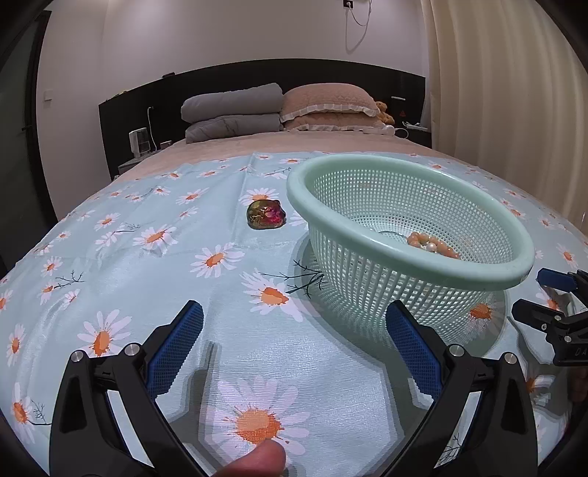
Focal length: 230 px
Where in 3D space is the small dark trinket, relative to the camera? Use the camera axes x right, y down, z forward and give the answer in millimetres.
Answer: (-33, -28, 252)
